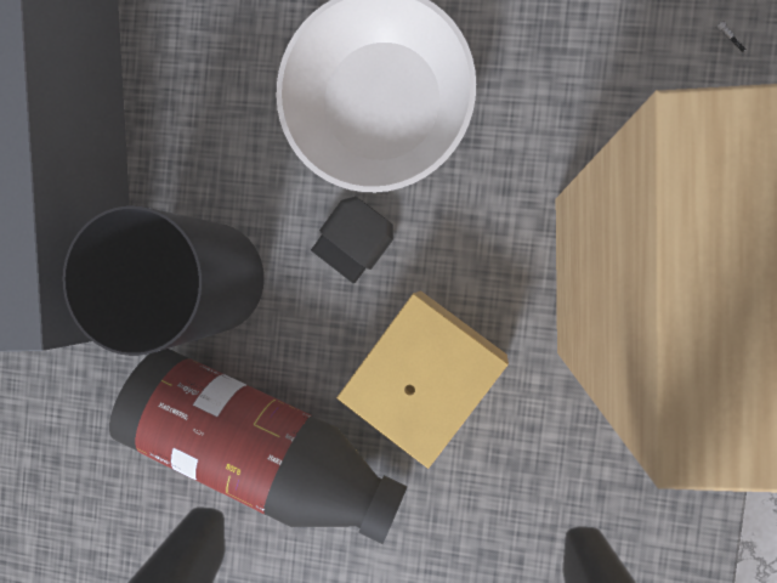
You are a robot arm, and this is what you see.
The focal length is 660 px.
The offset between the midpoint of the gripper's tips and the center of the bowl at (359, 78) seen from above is 14.8 cm.
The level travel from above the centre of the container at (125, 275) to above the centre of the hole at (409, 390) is 12.6 cm.
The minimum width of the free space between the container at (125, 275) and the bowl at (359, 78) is 5.3 cm.
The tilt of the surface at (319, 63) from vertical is 44 degrees.
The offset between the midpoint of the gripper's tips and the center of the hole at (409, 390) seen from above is 1.8 cm.
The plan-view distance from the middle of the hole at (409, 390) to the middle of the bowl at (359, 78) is 14.5 cm.
